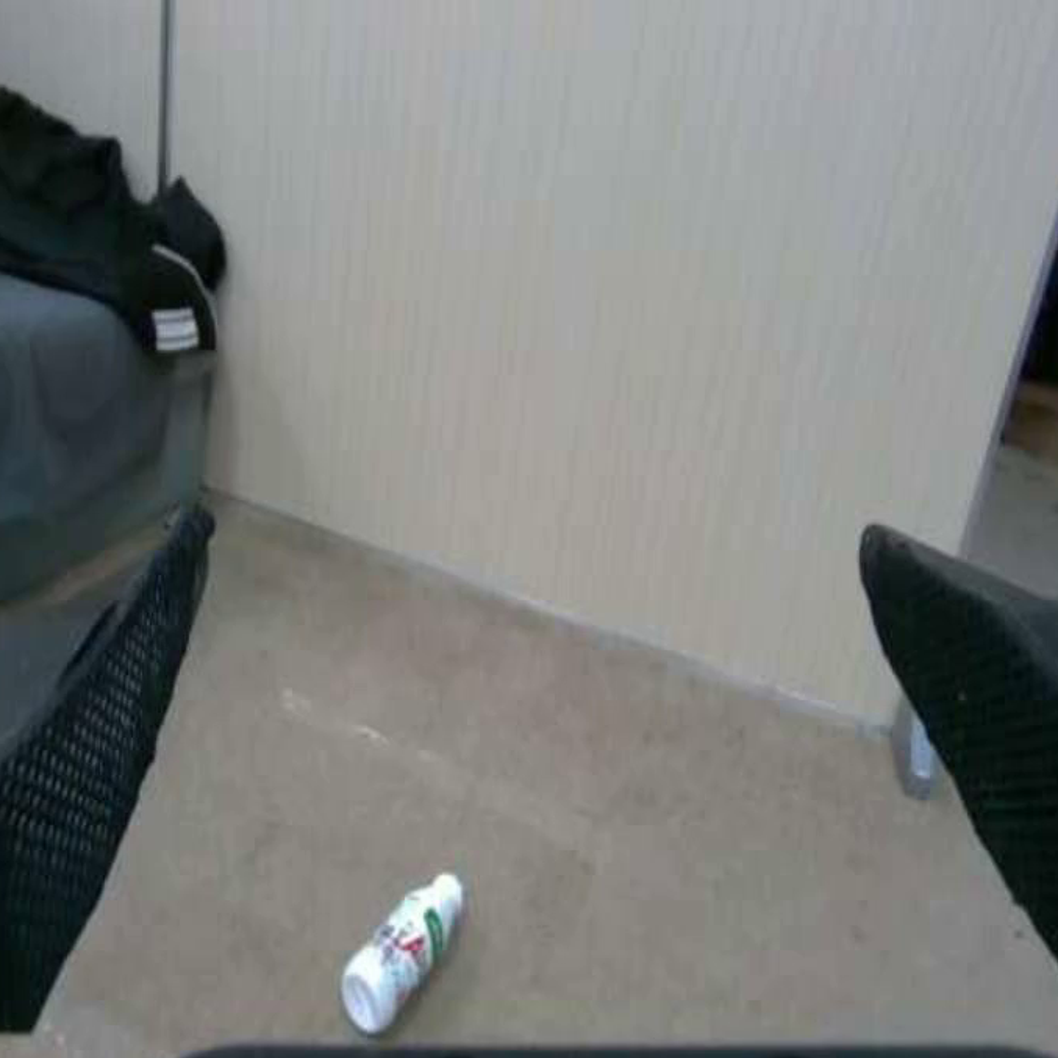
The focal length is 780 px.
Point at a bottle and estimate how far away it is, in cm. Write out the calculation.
Location: (403, 955)
Edge pixels: (376, 930), (432, 972)
Span in the image = √((432 - 376)² + (972 - 930)²) = 70 px
Physical span ≈ 5.6 cm
Distance = focal length · physical span / span in the image = 780 · 5.6 / 70 = 62.4 cm
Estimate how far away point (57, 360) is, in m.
0.961
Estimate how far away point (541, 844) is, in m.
0.835
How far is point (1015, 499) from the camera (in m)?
2.629
